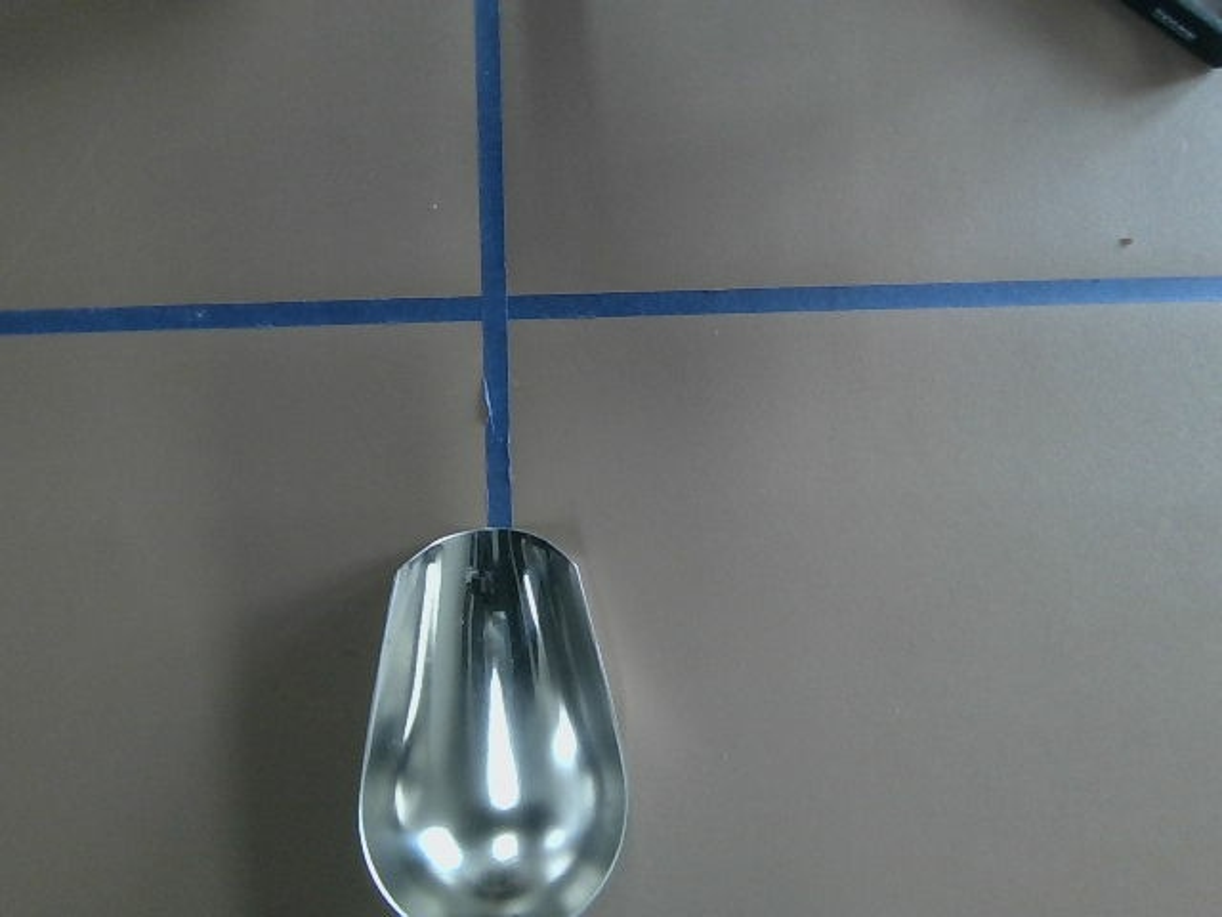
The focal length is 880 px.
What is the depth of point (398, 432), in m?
0.36
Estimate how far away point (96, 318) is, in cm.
35.6
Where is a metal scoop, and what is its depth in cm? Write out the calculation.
Pixel: (493, 746)
Endpoints: (369, 723), (615, 723)
Size in the image = 615 - 369 = 246 px
Physical size ≈ 9.3 cm
Depth = focal length · physical size / size in the image = 880 · 9.3 / 246 = 33.3 cm
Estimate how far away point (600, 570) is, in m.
0.36
